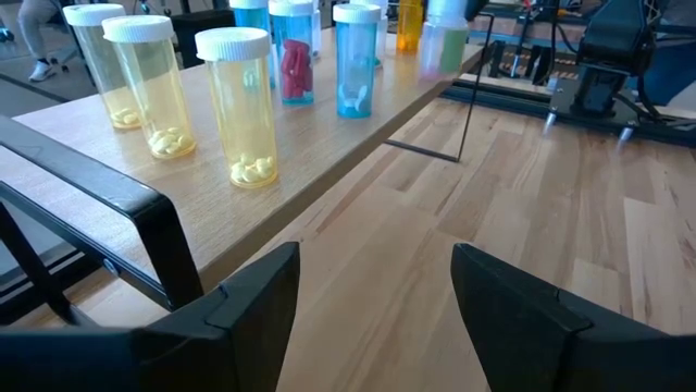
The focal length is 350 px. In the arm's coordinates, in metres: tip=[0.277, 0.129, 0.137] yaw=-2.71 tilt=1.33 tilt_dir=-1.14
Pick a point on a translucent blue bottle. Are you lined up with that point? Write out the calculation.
Translucent blue bottle: pixel (356, 16)
Going straight down, the gripper lands: below the picture
Offset right in the picture ≈ -0.007 m
Offset up in the picture ≈ 0.134 m
Picture right, in the arm's axes = (cos(yaw), sin(yaw)) = (cos(-2.71), sin(-2.71)) = (-0.908, -0.418)
Picture up, in the arm's axes = (-sin(yaw), cos(yaw)) = (0.418, -0.908)
Move = offset right × picture right + offset up × picture up = -0.007 × (-0.908, -0.418) + 0.134 × (0.418, -0.908) = (0.062, -0.119) m
Target = tip + move = (0.277, 0.129) + (0.062, -0.119) = (0.339, 0.010) m
Length of the move = √(0.062² + (-0.119)²) = 0.134 m
Lined up (within 0.02 m)? 0.134 ≥ 0.02, so no
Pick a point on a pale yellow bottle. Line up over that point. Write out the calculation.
Pale yellow bottle: pixel (141, 33)
Going straight down, the gripper lands: below the picture
Offset right in the picture ≈ -0.096 m
Offset up in the picture ≈ 0.076 m
Picture right, in the arm's axes = (cos(yaw), sin(yaw)) = (cos(-2.71), sin(-2.71)) = (-0.908, -0.418)
Picture up, in the arm's axes = (-sin(yaw), cos(yaw)) = (0.418, -0.908)
Move = offset right × picture right + offset up × picture up = -0.096 × (-0.908, -0.418) + 0.076 × (0.418, -0.908) = (0.119, -0.029) m
Target = tip + move = (0.277, 0.129) + (0.119, -0.029) = (0.396, 0.100) m
Length of the move = √(0.119² + (-0.029)²) = 0.122 m
Lined up before moving (within 0.02 m)? 0.122 ≥ 0.02, so no
